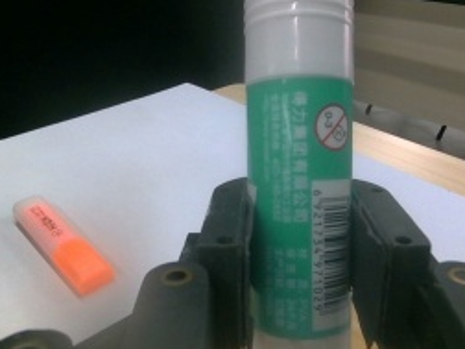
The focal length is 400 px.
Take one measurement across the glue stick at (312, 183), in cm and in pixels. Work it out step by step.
Real size ≈ 2.3 cm
Opposite edges: (250, 183), (349, 183)
Apparent size = 349 − 250 = 99 px
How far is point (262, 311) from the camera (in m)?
0.093
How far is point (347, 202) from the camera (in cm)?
9.2
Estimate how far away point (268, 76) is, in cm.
8.7
